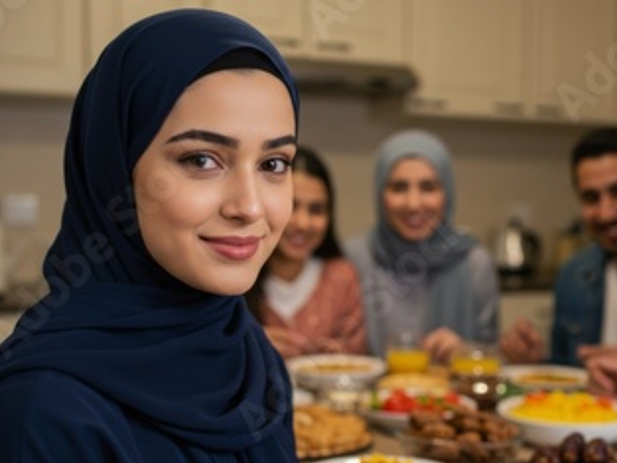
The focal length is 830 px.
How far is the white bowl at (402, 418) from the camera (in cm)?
153.7
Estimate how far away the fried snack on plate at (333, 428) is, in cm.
136.8
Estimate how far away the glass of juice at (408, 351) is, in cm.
193.7
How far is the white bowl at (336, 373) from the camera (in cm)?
193.3
